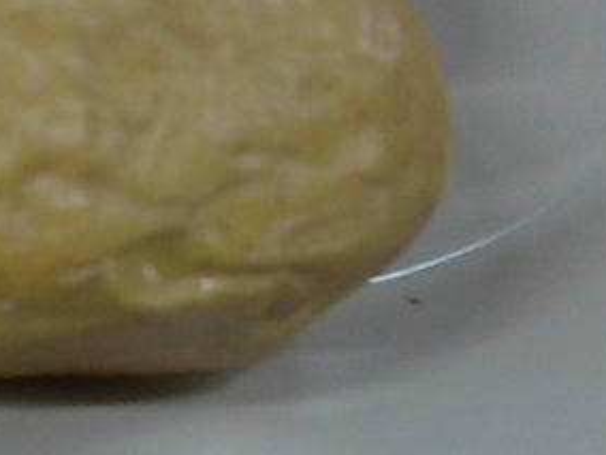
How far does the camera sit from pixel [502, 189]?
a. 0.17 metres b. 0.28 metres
a.
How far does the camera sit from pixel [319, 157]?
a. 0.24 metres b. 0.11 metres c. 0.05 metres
b.
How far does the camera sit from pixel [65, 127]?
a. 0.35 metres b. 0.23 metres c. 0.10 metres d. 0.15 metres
c.
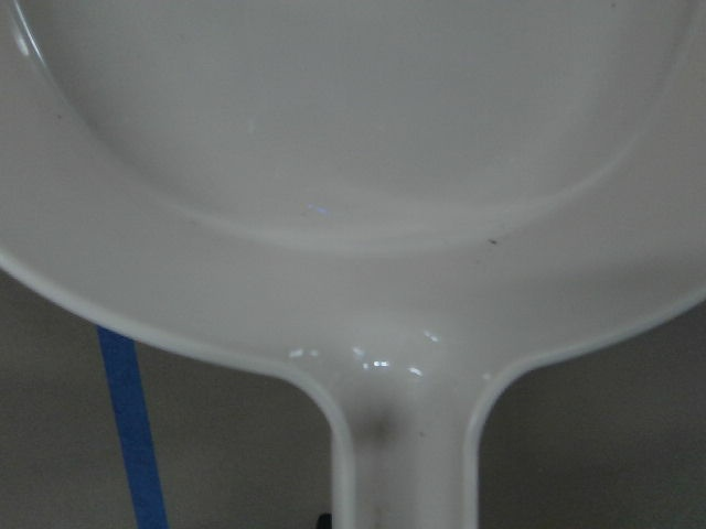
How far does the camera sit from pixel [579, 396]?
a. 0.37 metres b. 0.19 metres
b.
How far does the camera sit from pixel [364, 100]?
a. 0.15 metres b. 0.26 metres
a.
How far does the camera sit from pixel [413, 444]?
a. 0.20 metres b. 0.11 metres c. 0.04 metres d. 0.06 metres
b.
